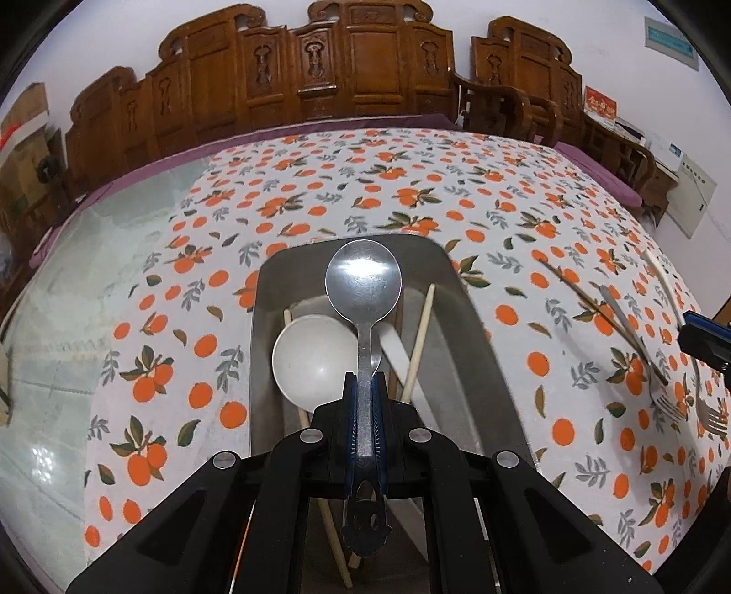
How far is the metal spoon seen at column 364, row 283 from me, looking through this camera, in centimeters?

15.5 cm

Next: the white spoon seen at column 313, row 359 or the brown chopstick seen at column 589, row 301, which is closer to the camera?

the white spoon

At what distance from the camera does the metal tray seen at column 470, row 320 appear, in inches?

6.1 in

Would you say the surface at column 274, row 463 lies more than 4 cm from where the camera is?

yes

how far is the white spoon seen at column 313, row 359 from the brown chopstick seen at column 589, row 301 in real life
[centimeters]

26.7 cm

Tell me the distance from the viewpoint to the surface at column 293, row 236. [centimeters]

27.4 cm

